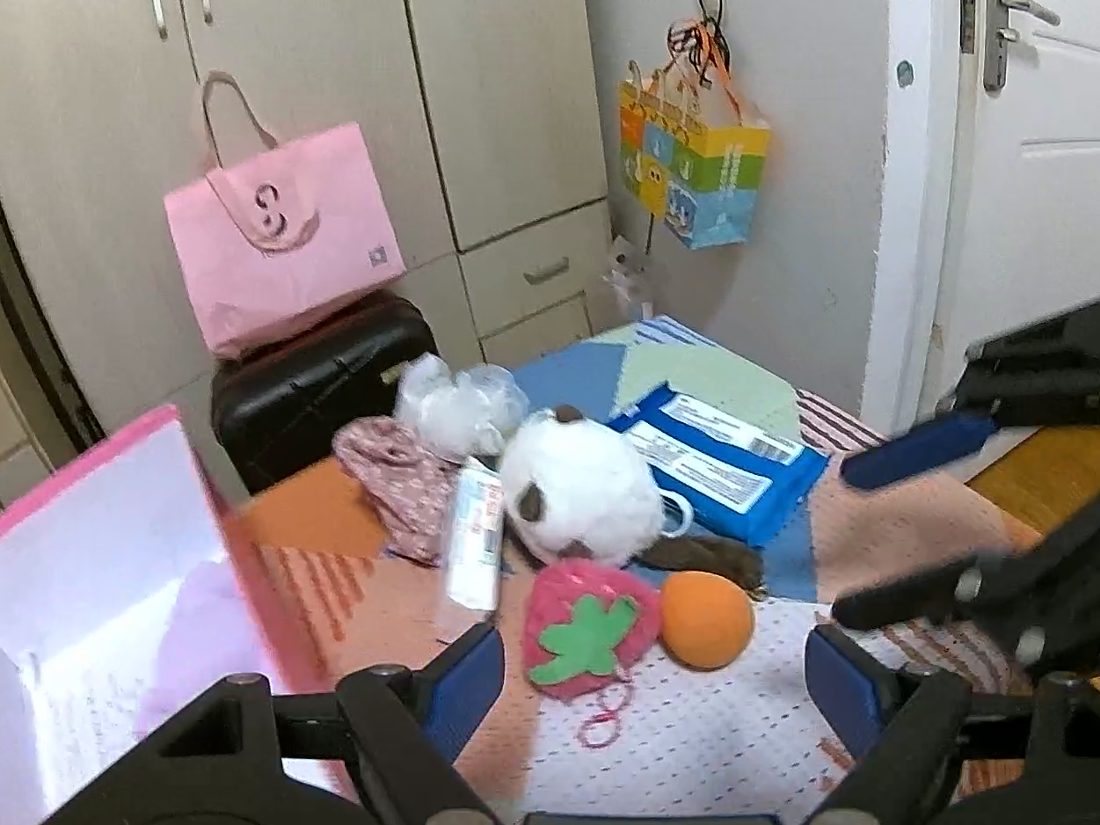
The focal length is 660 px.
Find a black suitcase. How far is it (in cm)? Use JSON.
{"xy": [280, 402], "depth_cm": 78.9}
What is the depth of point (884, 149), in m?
0.701
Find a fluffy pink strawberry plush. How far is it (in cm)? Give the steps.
Location: (588, 621)
Edges: (564, 698), (610, 567)
Size in pixels = sqrt((610 - 564)^2 + (698 - 567)^2) = 139 px
True size: about 6.1 cm
Depth = focal length * true size / size in pixels = 660 * 6.1 / 139 = 29.0 cm
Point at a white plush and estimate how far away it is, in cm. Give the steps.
Location: (588, 474)
Edges: (503, 484), (659, 492)
Size in pixels = sqrt((659 - 503)^2 + (492 - 484)^2) = 156 px
True size: about 7.5 cm
Depth = focal length * true size / size in pixels = 660 * 7.5 / 156 = 31.7 cm
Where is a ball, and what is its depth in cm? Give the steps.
Location: (706, 613)
Edges: (707, 573), (707, 669)
Size in pixels = 669 - 573 = 96 px
True size: about 4.3 cm
Depth = focal length * true size / size in pixels = 660 * 4.3 / 96 = 29.6 cm
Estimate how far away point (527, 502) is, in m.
0.293
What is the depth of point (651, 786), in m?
0.248
